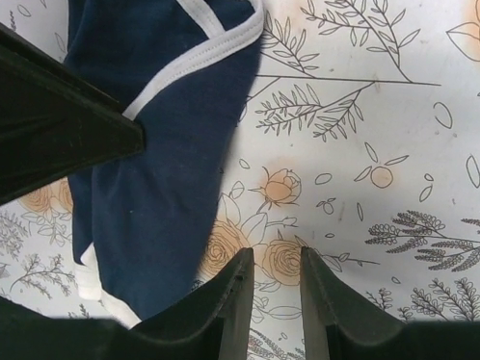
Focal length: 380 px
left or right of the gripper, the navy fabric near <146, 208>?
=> left
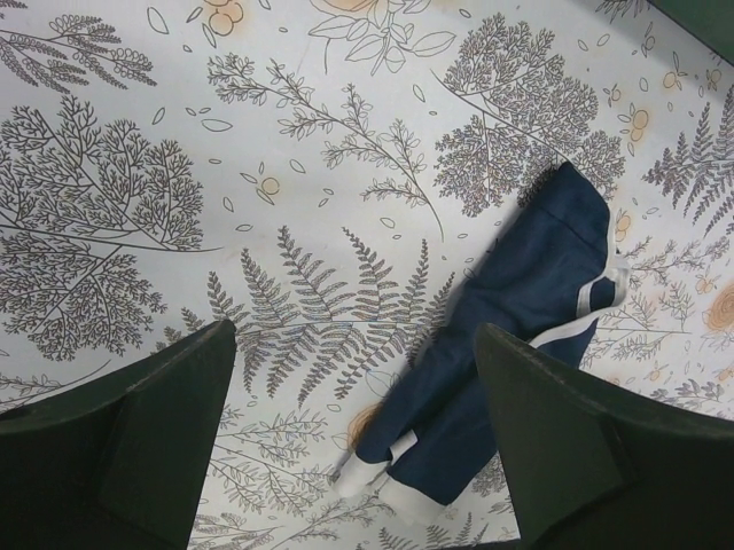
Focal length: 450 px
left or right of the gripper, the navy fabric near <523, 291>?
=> right
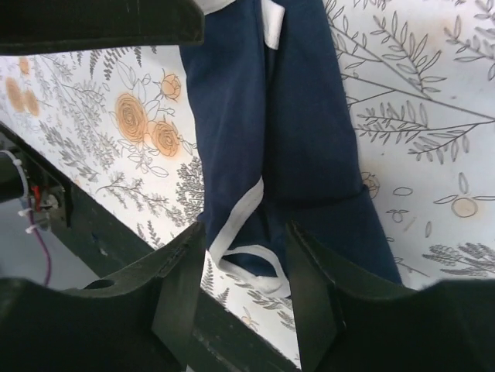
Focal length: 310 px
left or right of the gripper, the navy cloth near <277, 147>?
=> right
